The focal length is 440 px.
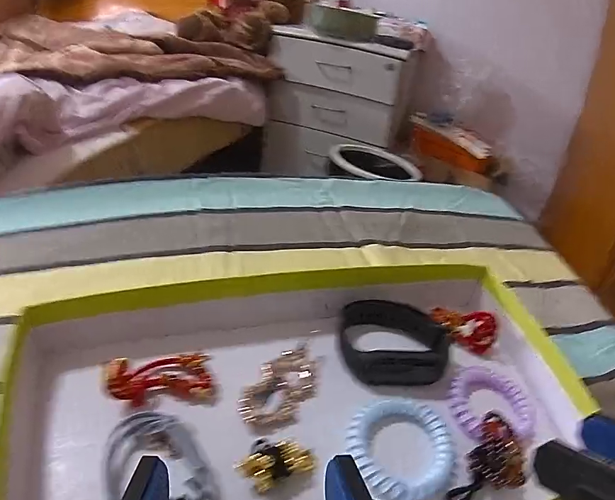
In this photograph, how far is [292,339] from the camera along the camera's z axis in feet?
0.756

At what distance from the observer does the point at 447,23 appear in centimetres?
139.6

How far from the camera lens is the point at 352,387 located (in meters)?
0.210

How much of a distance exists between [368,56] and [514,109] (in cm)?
67.0

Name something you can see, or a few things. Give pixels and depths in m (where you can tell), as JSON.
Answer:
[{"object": "dark bead bracelet", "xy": [497, 461]}, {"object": "gold clip", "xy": [272, 463], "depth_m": 0.154}, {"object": "black band", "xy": [389, 344]}, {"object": "blue coil ring", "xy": [400, 450]}, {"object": "purple coil ring", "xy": [489, 396]}]

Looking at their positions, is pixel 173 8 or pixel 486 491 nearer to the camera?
pixel 486 491

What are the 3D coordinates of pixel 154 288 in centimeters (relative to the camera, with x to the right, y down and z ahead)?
(-7.5, 1.7, 20.4)

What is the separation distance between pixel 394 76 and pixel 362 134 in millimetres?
208

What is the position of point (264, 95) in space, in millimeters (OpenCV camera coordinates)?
(-114, -469, 1249)

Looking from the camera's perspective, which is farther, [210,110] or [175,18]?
[175,18]

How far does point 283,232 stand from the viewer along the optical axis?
1.068 feet

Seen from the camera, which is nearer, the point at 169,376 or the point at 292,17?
the point at 169,376

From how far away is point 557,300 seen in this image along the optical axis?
1.065ft

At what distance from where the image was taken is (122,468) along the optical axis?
0.151 meters

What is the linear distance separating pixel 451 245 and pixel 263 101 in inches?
39.36

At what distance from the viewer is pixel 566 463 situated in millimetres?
120

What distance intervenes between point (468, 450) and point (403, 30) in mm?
1395

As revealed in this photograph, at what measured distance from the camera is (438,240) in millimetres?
360
